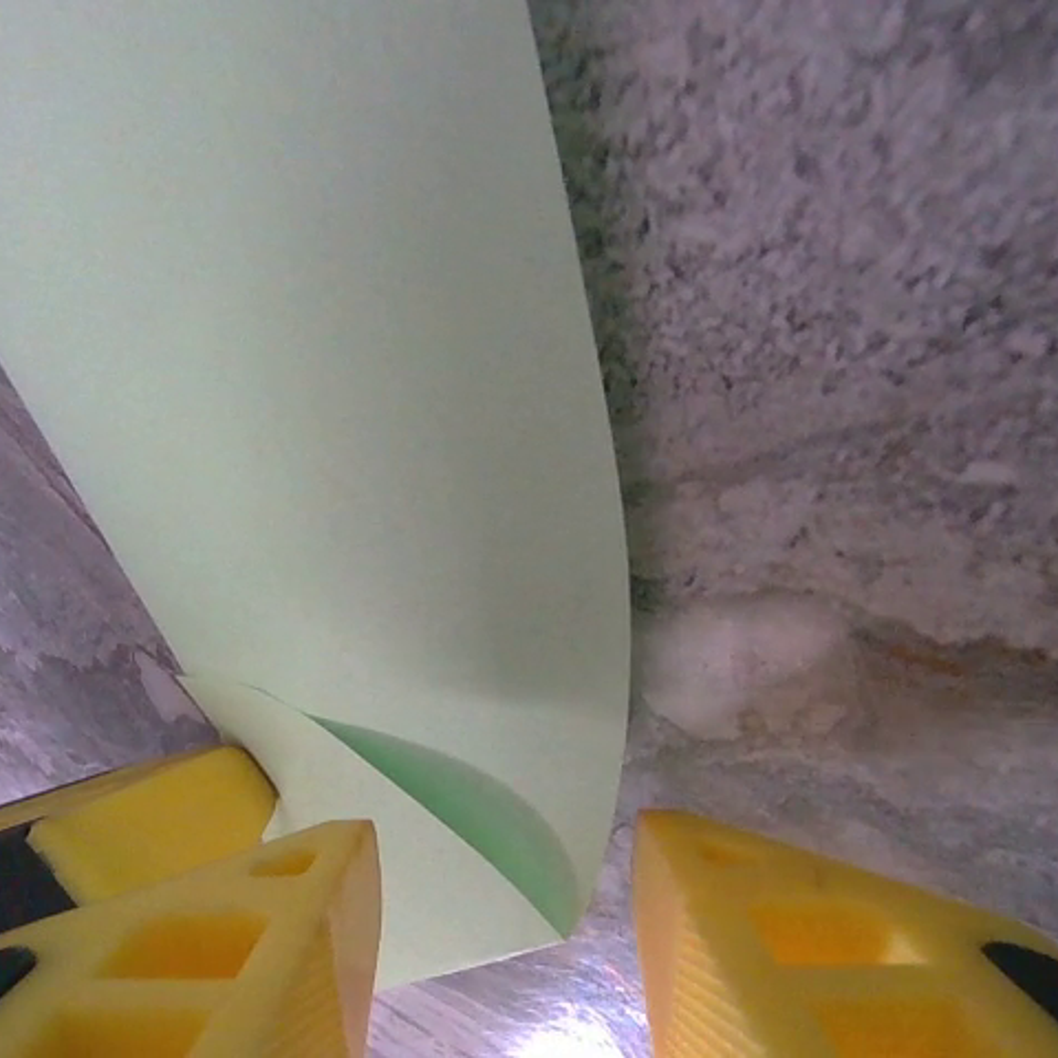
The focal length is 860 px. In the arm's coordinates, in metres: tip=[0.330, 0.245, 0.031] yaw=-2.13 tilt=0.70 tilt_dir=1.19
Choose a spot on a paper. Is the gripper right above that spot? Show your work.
Paper: pixel (320, 331)
Where the gripper would land: (579, 781)
Gap right in the picture: about -0.033 m
Gap up in the picture: about 0.049 m
Picture right, in the arm's axes = (cos(yaw), sin(yaw)) = (cos(-2.13), sin(-2.13)) = (-0.531, -0.848)
Picture up, in the arm's axes = (-sin(yaw), cos(yaw)) = (0.848, -0.531)
Move = gap right * picture right + gap up * picture up = -0.033 * (-0.531, -0.848) + 0.049 * (0.848, -0.531) = (0.059, 0.002) m
Goal = tip + move = (0.330, 0.245) + (0.059, 0.002) = (0.389, 0.247) m
Distance to move = sqrt(0.059^2 + 0.002^2) = 0.059 m
Lined up (within 0.02 m)? 0.059 >= 0.02, so no
